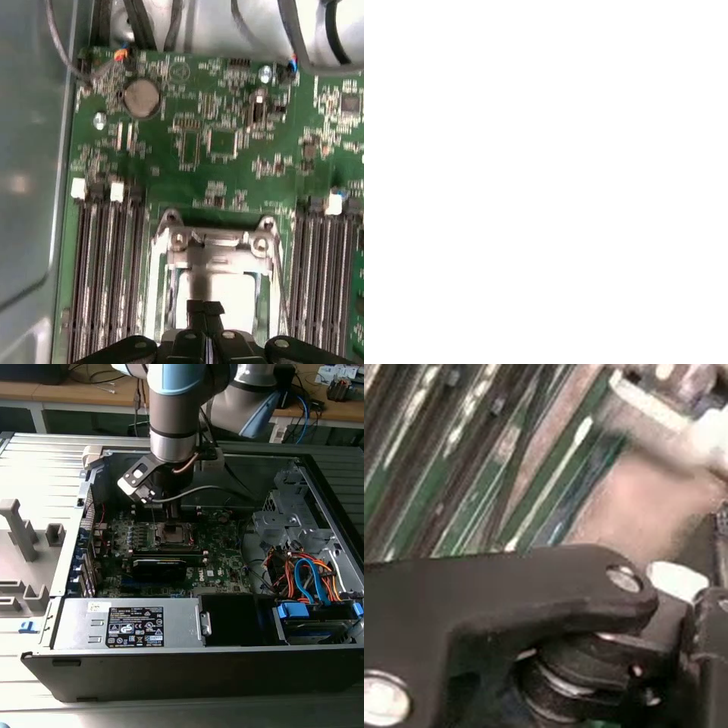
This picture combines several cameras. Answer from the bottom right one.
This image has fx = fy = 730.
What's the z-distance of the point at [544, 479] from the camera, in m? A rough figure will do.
0.17
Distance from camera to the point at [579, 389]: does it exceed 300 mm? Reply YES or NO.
NO.
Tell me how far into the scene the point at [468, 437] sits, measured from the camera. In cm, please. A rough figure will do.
16
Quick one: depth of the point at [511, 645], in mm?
98
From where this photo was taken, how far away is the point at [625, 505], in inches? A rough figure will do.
6
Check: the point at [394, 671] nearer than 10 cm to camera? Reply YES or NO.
YES.
